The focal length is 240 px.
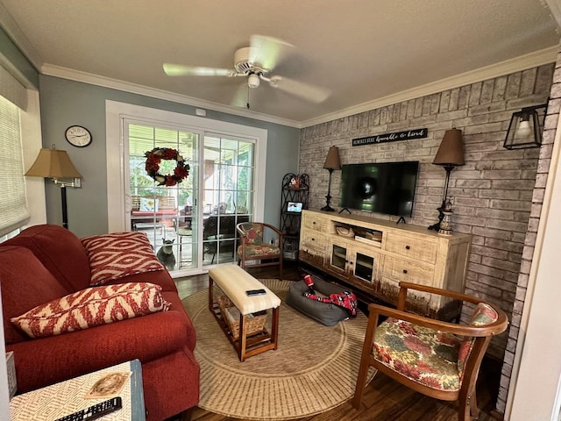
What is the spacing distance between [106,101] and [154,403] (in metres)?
2.97

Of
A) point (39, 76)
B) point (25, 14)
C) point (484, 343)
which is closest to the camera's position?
point (484, 343)

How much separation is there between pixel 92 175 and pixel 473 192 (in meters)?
3.88

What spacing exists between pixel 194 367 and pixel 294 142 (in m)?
3.60

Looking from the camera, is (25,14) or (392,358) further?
(25,14)

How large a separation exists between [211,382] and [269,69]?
97.2 inches

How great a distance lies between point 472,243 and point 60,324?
9.23ft

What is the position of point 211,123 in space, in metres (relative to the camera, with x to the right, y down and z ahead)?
(-0.94, -1.20, 3.28)

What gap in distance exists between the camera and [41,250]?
56.3 inches

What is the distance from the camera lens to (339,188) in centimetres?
345

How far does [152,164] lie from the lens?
8.82 feet

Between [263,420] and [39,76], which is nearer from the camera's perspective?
[263,420]

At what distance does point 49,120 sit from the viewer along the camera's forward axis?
244 cm

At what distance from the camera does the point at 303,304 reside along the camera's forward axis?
236 centimetres

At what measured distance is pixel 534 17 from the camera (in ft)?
4.71

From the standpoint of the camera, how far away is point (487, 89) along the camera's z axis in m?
2.02

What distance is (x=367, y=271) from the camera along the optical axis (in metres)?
2.58

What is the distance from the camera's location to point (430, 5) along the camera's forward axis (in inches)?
53.9

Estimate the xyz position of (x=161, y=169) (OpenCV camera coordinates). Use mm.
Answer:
(-1463, -502, 2939)

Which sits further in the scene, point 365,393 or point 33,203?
point 33,203

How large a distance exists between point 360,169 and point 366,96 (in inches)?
33.2

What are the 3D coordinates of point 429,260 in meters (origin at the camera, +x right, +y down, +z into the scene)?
(1.27, 0.43, 2.04)

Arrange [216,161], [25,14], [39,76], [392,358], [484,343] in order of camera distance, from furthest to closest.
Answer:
[216,161] → [39,76] → [25,14] → [392,358] → [484,343]
